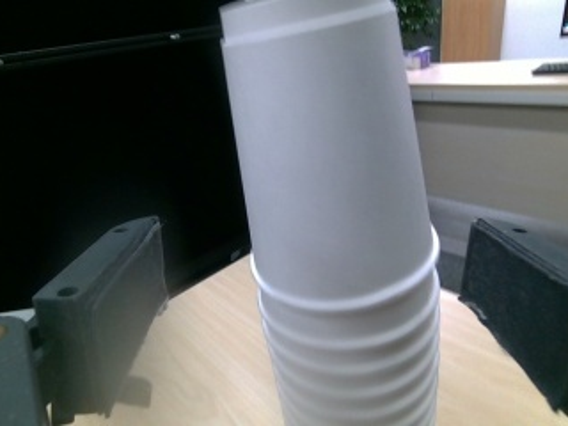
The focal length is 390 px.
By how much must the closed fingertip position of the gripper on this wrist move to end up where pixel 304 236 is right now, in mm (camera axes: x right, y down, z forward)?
(1, 3, 32)

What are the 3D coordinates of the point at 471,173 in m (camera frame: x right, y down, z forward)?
(0.776, -0.166, 1.606)

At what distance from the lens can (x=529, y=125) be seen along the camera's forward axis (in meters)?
1.372

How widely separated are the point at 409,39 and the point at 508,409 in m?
4.601

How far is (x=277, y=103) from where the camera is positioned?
0.424ft

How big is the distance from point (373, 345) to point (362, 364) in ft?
0.037

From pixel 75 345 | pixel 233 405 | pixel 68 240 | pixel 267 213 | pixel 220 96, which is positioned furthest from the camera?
pixel 220 96

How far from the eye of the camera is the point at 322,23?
119 mm

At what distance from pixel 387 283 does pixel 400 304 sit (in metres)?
0.011

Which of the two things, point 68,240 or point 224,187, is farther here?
point 224,187

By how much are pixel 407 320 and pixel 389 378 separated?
2.9 centimetres

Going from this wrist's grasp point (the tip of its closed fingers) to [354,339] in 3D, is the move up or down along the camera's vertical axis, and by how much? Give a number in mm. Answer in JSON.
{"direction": "down", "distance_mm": 45}

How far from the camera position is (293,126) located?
0.130 meters

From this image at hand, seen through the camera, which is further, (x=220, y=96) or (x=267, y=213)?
(x=220, y=96)

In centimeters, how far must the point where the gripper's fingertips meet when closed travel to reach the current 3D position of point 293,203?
3.0

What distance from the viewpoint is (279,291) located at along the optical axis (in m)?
0.160

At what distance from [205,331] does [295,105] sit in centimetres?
49.0

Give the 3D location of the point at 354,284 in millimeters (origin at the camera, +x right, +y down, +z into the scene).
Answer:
(27, 27, 148)

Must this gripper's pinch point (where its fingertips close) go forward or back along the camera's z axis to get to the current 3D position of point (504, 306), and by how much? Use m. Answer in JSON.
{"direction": "back", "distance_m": 0.029}

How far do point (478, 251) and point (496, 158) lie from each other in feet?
5.358

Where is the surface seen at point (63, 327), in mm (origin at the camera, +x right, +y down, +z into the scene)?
(-38, 20, 65)

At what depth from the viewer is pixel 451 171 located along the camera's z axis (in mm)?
1669

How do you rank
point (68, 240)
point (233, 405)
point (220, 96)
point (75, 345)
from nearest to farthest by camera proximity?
1. point (75, 345)
2. point (233, 405)
3. point (68, 240)
4. point (220, 96)

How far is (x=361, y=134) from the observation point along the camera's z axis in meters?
0.131

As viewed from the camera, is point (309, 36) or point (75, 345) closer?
point (75, 345)

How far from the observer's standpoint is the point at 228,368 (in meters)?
0.487

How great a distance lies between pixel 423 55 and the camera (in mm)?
1959
